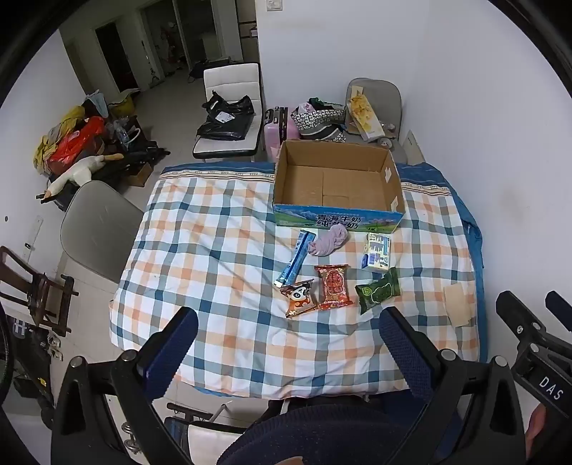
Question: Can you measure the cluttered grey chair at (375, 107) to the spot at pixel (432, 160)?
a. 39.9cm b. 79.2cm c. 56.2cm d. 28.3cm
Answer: c.

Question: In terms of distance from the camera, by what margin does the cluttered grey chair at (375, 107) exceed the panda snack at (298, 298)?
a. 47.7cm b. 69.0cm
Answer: b.

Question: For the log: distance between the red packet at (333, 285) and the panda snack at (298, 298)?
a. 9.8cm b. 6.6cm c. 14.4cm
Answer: a.

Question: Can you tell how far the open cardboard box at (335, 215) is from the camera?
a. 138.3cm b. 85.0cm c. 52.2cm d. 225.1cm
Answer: c.

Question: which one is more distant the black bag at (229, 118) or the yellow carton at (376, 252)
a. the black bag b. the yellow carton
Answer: a.

